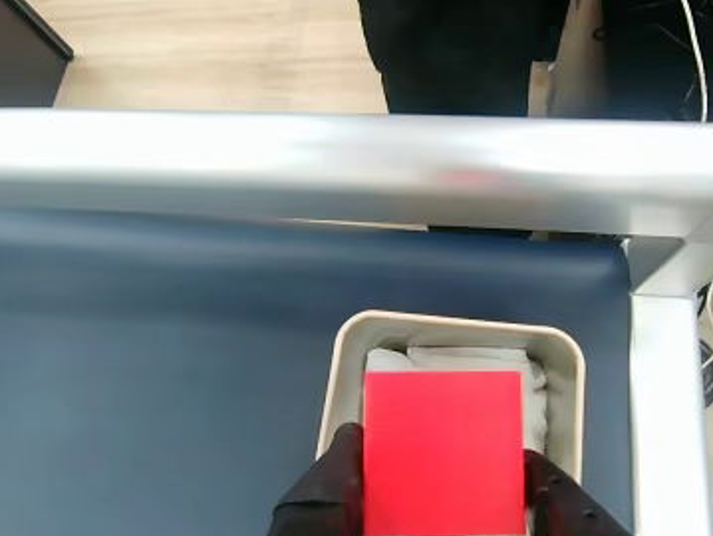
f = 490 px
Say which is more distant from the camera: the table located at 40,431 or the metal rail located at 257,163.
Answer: The table
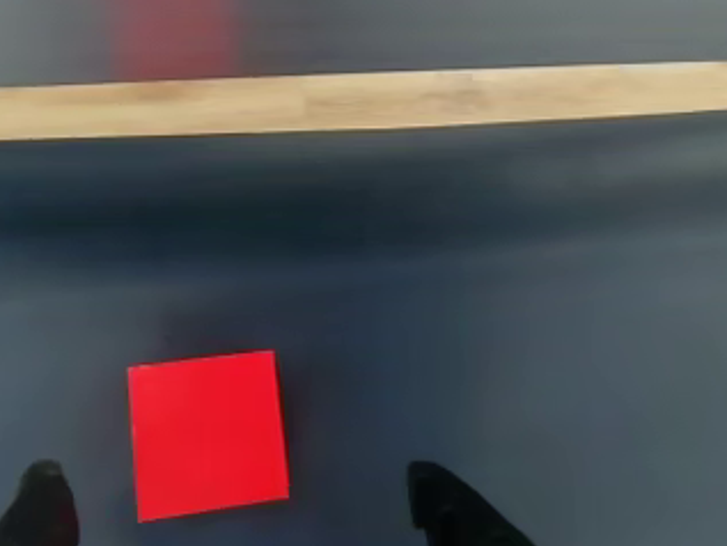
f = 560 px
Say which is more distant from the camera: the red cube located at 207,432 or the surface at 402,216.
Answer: The surface at 402,216
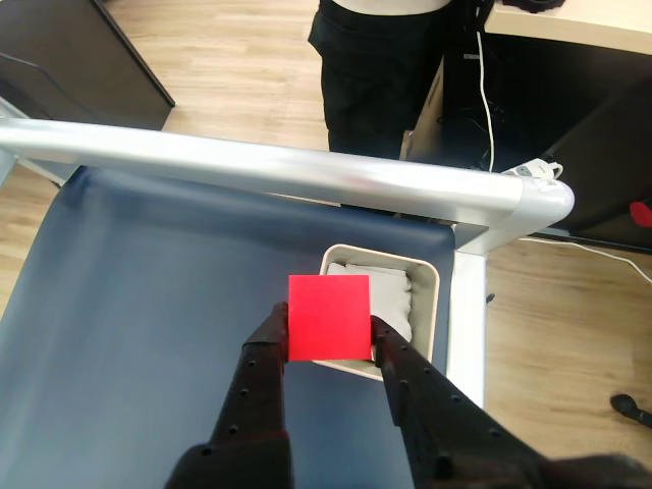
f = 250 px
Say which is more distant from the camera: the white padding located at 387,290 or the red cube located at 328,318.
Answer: The white padding
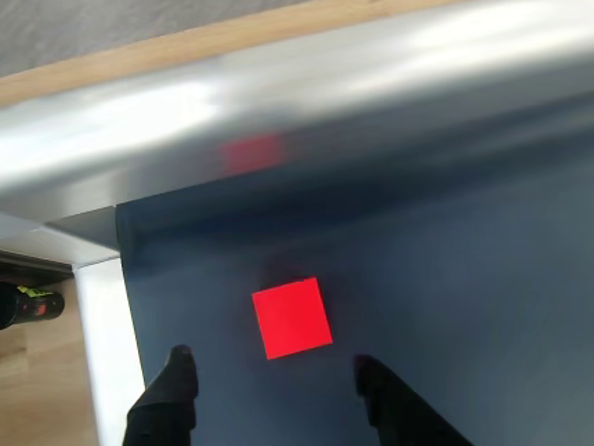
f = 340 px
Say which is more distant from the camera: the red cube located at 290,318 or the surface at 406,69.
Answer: The red cube located at 290,318
